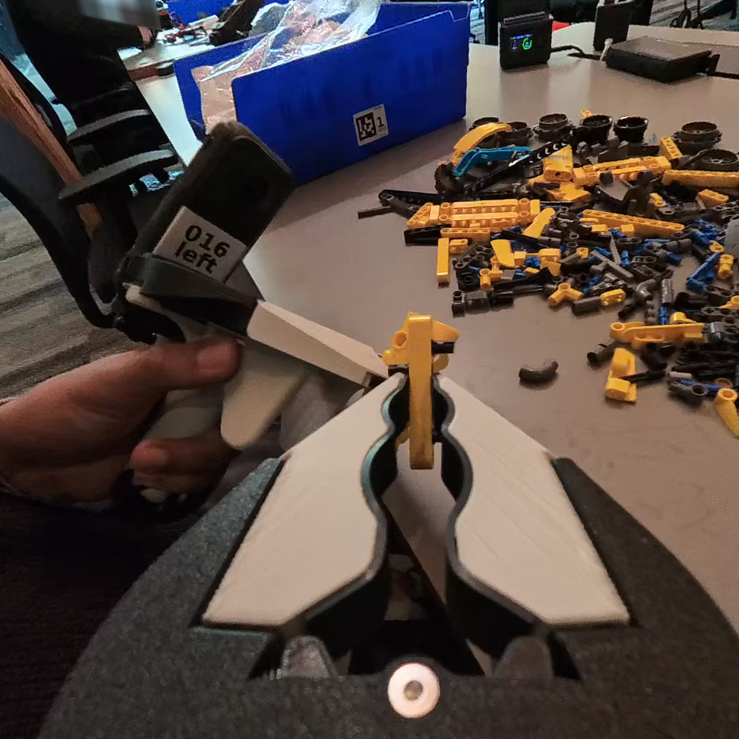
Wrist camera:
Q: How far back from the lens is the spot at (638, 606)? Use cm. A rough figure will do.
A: About 6 cm.
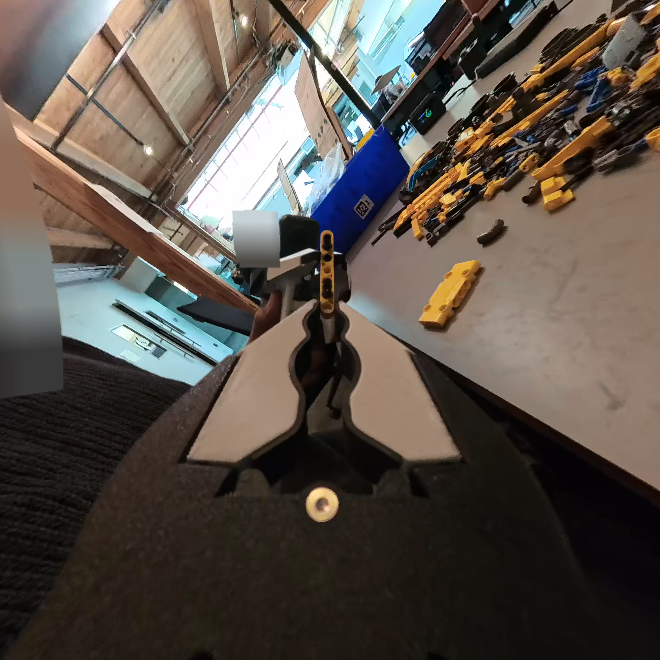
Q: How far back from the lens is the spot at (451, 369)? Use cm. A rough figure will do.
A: About 17 cm.
